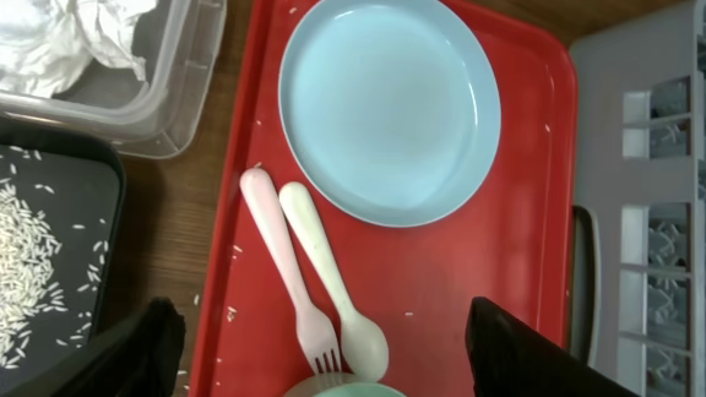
The distance from the fingertips to the pale blue plate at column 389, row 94 is 0.246 m.
To line up with the red tray at column 492, row 254, the gripper must shift right.
Relative to my fingers, the black tray at column 77, row 168 is on my left.
The approach-axis offset between the TCP and the black tray at column 77, row 168 is 0.152 m.
